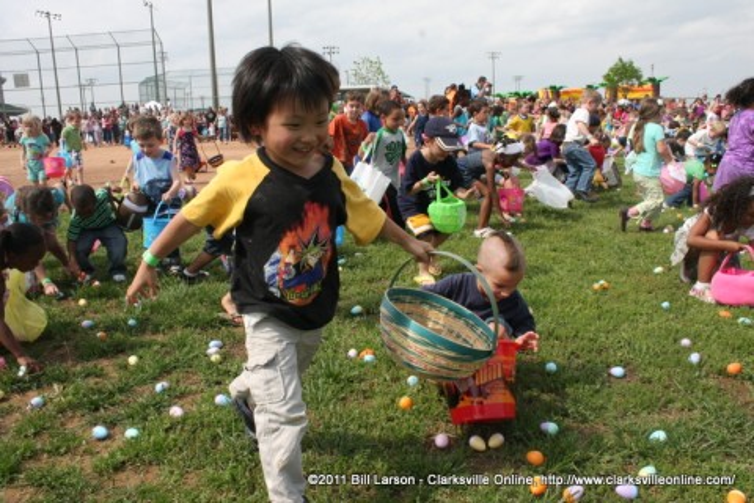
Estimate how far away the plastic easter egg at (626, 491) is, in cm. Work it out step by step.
Edges: (615, 491), (638, 491)
Physical span ≈ 9.5 cm
Apparent span = 638 - 615 = 23 px
Focal length ≈ 620 px
Depth = focal length × physical span / apparent span = 620 × 9.5 / 23 = 256.1 cm
